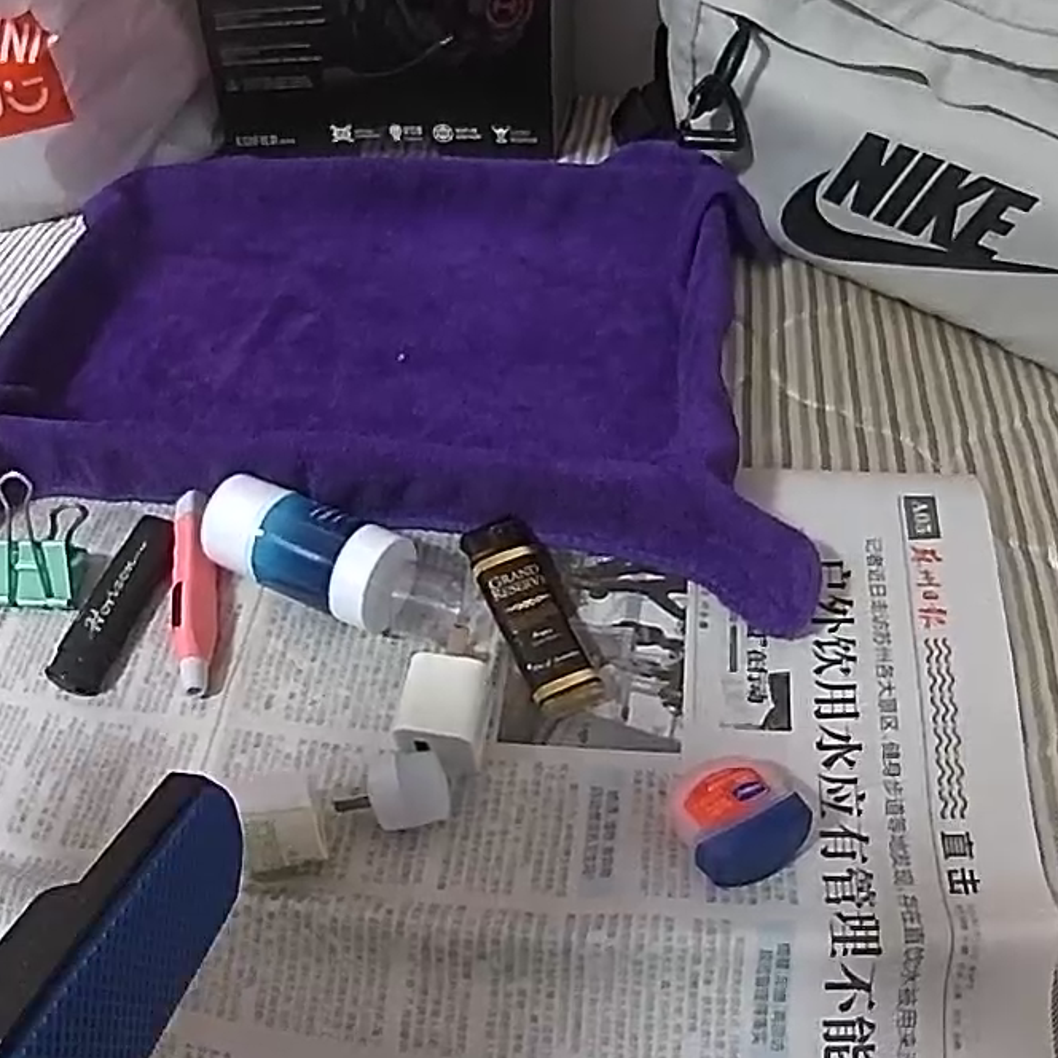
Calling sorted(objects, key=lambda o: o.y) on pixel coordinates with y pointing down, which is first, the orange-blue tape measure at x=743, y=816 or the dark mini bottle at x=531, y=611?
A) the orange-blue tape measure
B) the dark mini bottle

B

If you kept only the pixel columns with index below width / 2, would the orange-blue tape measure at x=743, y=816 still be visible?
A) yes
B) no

B

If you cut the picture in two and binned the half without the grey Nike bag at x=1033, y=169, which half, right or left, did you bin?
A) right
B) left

B

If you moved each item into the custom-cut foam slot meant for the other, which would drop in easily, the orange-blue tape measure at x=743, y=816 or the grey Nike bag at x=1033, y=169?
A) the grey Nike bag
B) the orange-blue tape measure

B

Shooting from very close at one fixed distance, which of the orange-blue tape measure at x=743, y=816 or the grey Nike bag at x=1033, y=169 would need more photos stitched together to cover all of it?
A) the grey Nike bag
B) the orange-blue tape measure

A

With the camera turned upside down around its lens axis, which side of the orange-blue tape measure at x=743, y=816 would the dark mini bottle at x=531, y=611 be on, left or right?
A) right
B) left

A

